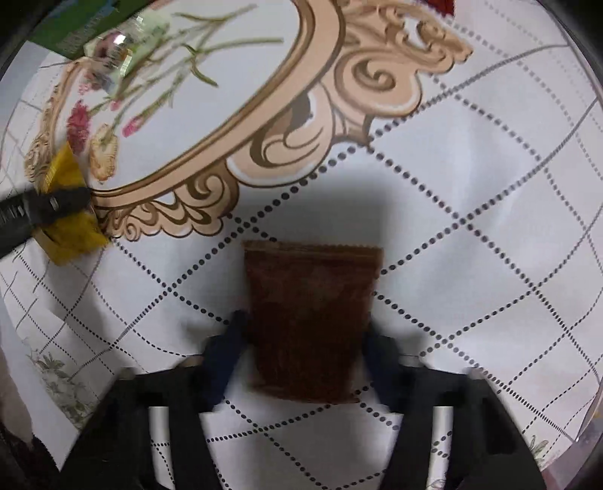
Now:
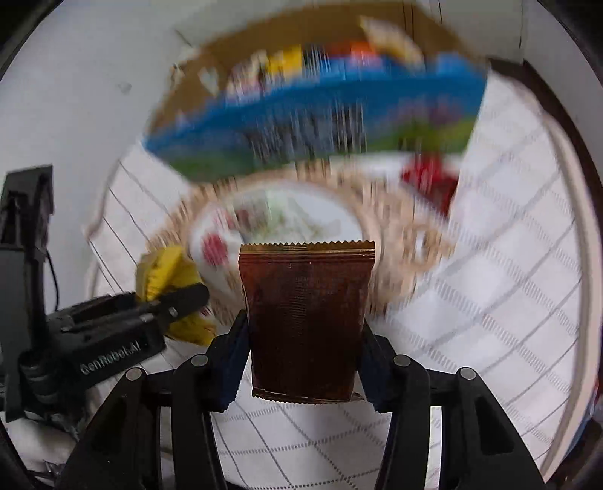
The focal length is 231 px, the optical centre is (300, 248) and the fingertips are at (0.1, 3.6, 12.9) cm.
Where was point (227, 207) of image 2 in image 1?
[89, 57]
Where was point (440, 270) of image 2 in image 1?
[457, 81]
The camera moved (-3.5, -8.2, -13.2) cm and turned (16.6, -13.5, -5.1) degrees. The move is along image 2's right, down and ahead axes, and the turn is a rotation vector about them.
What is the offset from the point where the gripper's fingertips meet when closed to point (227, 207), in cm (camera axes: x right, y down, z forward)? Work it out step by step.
In image 1: (89, 57)
Lens distortion: too large to triangulate
Depth by eye: about 28.7 cm
Right of the camera: about -9.5 cm
Down from the camera: about -5.4 cm
Offset = (right, down, depth) - fingertips = (-9.5, -5.4, 28.7) - (0.1, 3.6, 12.9) = (-9.6, -9.0, 15.8) cm
Between the fingers? no
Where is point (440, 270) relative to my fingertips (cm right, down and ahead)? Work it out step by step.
In image 1: (457, 81)
Lens distortion: too large to triangulate
Depth by eye: about 19.8 cm
Right of the camera: about 13.8 cm
Down from the camera: about 2.1 cm
Offset = (right, down, depth) - fingertips = (13.8, 2.1, 19.8) - (0.1, 3.6, 12.9) = (13.7, -1.5, 6.9) cm
Between the fingers? no
